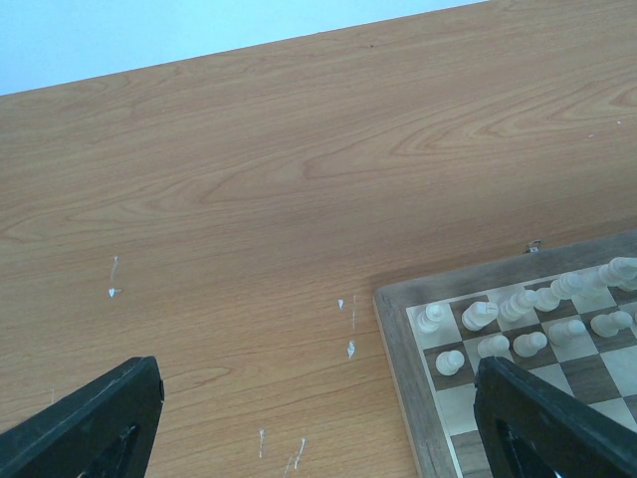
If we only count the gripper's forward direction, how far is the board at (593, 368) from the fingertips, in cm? 13.9 centimeters
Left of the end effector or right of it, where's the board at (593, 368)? Right
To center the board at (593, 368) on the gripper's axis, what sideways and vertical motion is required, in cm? Right: 19.6 centimeters / down: 12.6 centimeters
